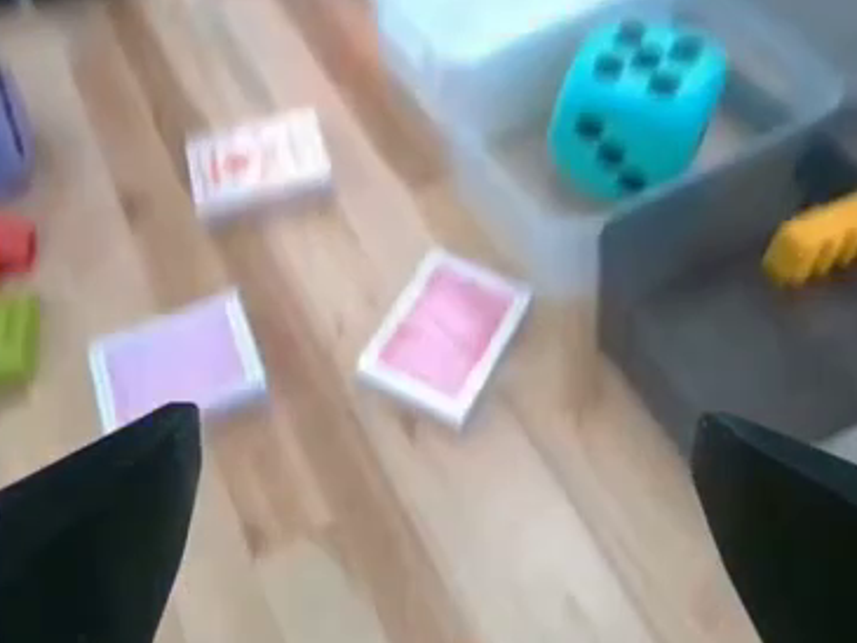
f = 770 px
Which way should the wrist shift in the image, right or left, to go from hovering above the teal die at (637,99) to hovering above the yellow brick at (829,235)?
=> right
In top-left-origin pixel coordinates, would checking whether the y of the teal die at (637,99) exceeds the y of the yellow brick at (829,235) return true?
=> no
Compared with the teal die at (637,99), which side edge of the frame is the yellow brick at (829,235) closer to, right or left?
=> right
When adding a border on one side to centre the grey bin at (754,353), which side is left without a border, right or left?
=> left
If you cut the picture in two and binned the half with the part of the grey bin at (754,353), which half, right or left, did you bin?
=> right
